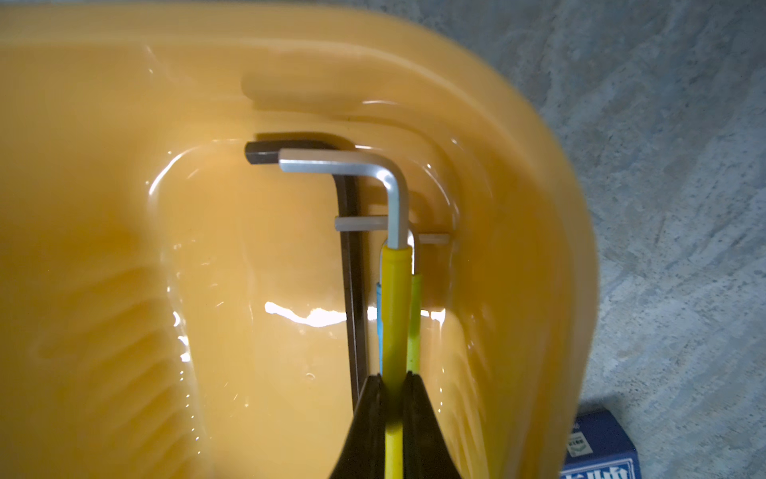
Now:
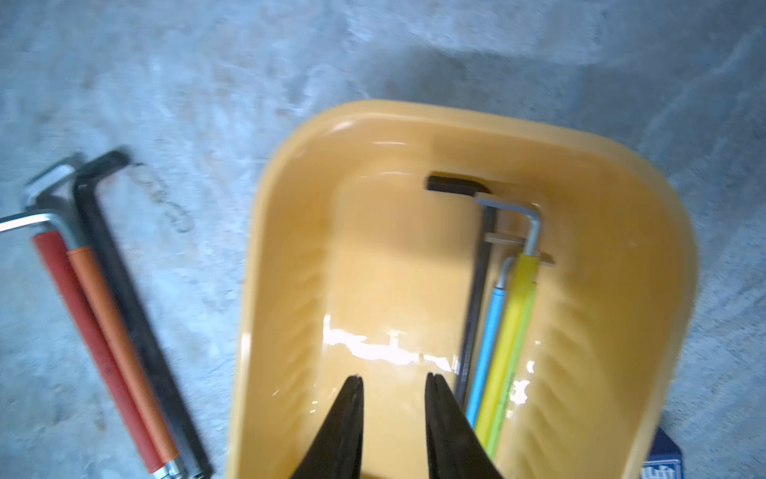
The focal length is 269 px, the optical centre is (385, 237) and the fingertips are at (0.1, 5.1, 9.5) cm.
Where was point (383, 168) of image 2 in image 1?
[194, 142]
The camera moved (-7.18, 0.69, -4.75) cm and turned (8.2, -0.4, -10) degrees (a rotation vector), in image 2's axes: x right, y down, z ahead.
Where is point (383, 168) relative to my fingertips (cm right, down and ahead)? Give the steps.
Match in image 1: (194, 142)
Lens distortion: small
With the camera's turn undone = (194, 142) rotated by (-8.2, 0.4, 10) degrees = (221, 154)
Parallax in x = 221 − 383 = -162 px
Pixels from centre = 221 − 385 = -164 px
Depth = (focal length × move right − pixels from centre × move ahead) / parallax = (269 × (-7.18) − (-164) × (-4.75)) / (-162) = (-1931.42 − 779) / (-162) = -2710.42 / (-162) = 16.7 cm
Right of the camera ≈ -0.1 cm
Down from the camera ≈ -4.0 cm
Offset = (right, down, depth) − fingertips = (-0.1, -4.0, 16.7) − (0.1, 5.1, 9.5) = (-0.2, -9.1, 7.2) cm
If I closed now, would that point be between the fingertips? no
